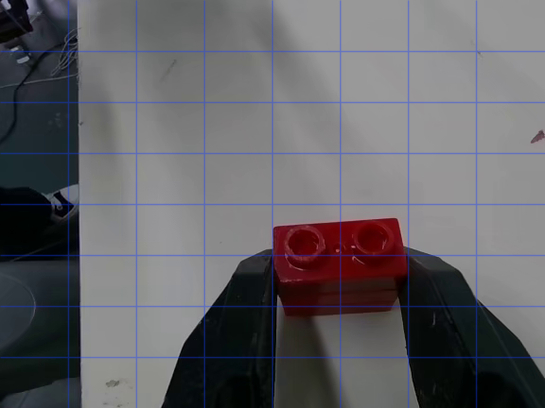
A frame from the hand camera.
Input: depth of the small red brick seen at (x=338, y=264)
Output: Somewhere near 87 millimetres.
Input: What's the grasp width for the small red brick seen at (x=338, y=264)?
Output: 30 millimetres or so.
